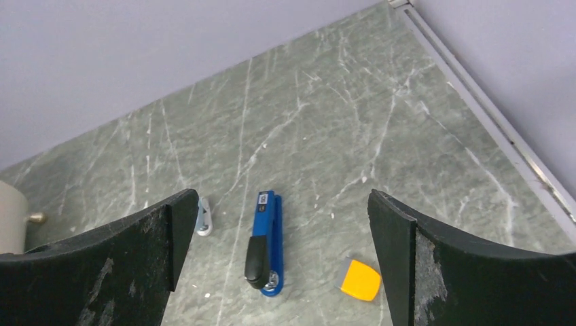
Query: Along the gripper's forward direction, how far do the fingertips have left to the blue stapler? Tell me briefly.
Result: The blue stapler: 0.072 metres.
Query: Where does the blue stapler sit laterally compared with the fingertips? Answer in a sentence.
Result: It comes to 0.032 metres to the left.
